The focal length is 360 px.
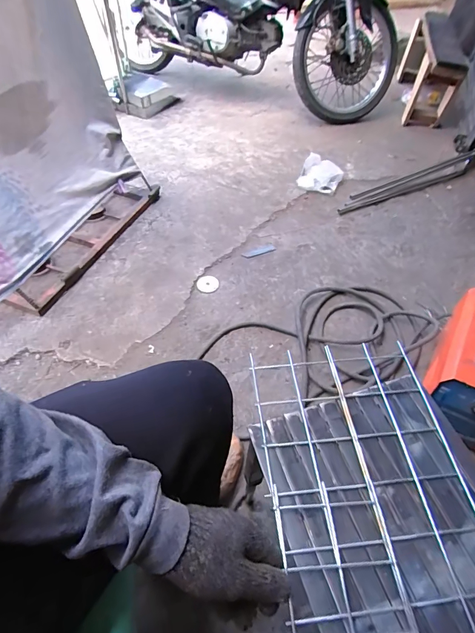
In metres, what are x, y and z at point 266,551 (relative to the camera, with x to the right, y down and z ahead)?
(0.028, 0.227, 0.347)

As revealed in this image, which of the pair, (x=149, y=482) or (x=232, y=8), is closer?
(x=149, y=482)

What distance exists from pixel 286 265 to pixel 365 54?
1257 millimetres

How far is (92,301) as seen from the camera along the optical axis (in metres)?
1.08

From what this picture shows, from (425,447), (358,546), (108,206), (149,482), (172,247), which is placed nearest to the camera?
(149,482)

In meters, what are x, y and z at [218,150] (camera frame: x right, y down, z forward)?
(-0.089, -0.770, 1.669)

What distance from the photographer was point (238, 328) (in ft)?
3.39

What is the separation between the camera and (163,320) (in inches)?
41.28

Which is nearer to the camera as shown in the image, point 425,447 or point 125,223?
point 425,447

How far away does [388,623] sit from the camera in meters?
0.35

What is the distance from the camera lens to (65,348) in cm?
97.6

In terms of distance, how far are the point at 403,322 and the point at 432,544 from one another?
2.421 ft

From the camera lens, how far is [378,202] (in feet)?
4.65

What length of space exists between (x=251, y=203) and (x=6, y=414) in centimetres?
126.3

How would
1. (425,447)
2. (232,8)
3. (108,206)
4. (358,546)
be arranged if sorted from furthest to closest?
(232,8)
(108,206)
(425,447)
(358,546)

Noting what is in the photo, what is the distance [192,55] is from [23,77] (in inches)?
50.54

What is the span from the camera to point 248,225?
4.393 ft

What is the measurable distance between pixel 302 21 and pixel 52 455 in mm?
2017

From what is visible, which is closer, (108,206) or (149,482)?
(149,482)

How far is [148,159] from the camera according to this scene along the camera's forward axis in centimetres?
157.7

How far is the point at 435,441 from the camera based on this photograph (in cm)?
45.2

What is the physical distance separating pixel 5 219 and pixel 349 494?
106.0cm

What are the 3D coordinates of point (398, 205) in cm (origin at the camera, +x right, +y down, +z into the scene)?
(63.6, -44.0, 142.0)
